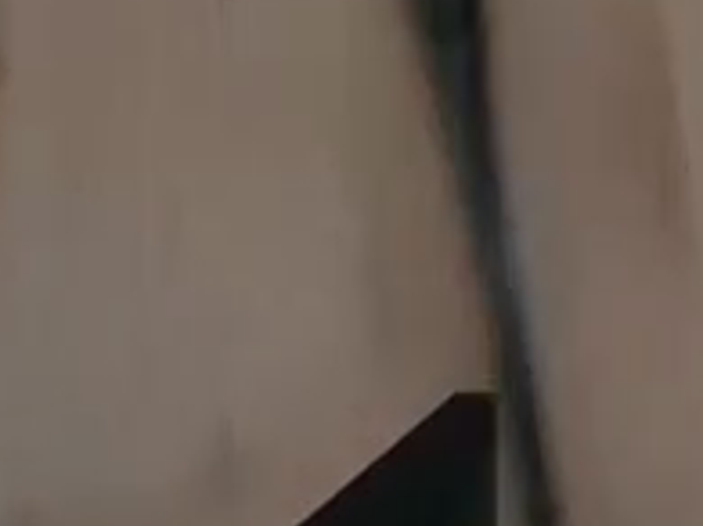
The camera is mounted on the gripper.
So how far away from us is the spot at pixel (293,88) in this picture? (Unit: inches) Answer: 6.5 in.
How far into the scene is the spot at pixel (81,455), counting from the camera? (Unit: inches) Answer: 6.0 in.
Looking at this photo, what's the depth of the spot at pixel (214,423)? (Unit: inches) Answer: 6.1 in.
